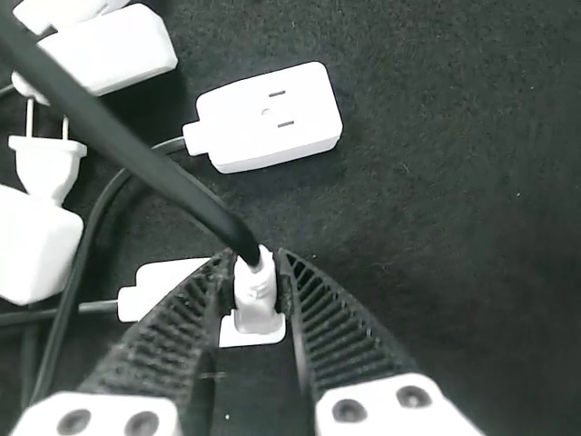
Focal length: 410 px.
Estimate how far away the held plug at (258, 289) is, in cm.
11.4
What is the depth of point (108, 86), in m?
0.14
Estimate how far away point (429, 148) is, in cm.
16.3
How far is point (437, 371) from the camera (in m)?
0.15
